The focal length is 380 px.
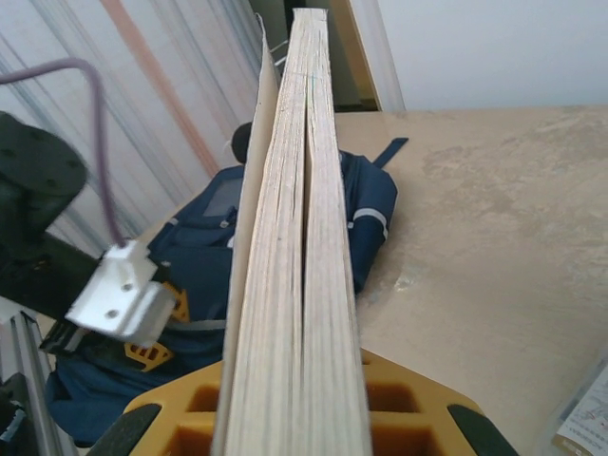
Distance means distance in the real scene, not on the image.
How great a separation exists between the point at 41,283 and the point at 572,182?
509 mm

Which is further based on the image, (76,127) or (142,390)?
(76,127)

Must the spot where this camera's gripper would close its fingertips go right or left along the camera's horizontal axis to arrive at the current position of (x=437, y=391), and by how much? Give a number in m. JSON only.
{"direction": "right", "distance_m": 0.024}

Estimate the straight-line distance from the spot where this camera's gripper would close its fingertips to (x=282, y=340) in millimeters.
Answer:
41

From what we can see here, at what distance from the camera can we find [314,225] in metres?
0.070

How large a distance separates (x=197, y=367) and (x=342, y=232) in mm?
314

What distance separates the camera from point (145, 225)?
81.9 cm

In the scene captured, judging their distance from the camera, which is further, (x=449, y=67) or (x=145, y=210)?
(x=145, y=210)

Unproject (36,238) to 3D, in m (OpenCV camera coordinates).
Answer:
(-0.181, 0.009, 0.253)

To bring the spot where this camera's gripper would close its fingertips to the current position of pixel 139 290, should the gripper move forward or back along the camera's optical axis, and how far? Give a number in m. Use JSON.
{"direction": "forward", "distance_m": 0.168}

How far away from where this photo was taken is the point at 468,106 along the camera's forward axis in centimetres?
69.5

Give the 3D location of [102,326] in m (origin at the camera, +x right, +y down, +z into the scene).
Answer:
(-0.138, 0.069, 0.257)

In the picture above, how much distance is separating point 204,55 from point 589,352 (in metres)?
0.832

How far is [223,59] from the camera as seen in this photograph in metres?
0.843

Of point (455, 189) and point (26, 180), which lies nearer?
point (26, 180)

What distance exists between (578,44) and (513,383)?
19.63 inches

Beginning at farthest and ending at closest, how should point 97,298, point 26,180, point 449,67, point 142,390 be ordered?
1. point 449,67
2. point 142,390
3. point 97,298
4. point 26,180

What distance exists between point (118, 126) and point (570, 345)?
78.8 centimetres

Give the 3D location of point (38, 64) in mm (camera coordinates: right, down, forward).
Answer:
(-456, -280, 643)

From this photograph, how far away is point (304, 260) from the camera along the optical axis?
67mm

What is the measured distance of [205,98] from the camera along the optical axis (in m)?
0.840

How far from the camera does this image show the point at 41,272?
0.901 feet

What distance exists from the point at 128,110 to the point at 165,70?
11.5 centimetres

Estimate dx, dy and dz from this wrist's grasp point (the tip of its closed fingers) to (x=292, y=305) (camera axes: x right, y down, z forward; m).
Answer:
(-0.002, -0.021, -0.034)

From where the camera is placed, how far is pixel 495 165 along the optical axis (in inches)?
18.70

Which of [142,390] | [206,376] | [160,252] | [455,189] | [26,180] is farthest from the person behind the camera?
[160,252]

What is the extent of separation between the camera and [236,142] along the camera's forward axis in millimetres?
709
